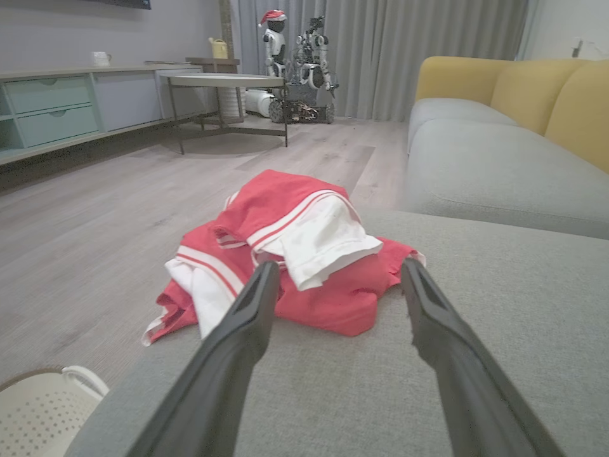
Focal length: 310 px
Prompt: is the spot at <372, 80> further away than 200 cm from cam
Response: yes

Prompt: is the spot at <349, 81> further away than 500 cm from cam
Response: no

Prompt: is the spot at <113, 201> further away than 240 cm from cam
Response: no

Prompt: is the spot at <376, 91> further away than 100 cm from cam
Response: yes

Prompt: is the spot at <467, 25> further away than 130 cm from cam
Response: yes

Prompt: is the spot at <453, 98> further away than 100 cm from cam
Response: yes

